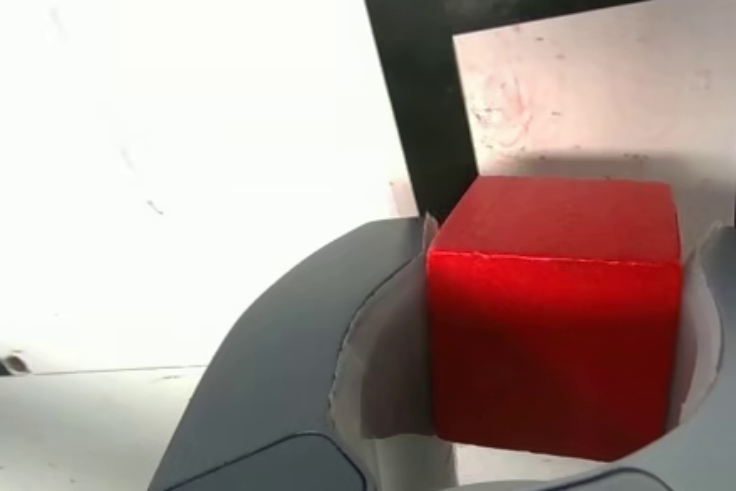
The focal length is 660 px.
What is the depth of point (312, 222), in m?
0.18
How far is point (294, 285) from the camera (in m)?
0.10
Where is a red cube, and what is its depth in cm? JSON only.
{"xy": [552, 337], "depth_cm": 10.6}
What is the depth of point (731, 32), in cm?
13.8
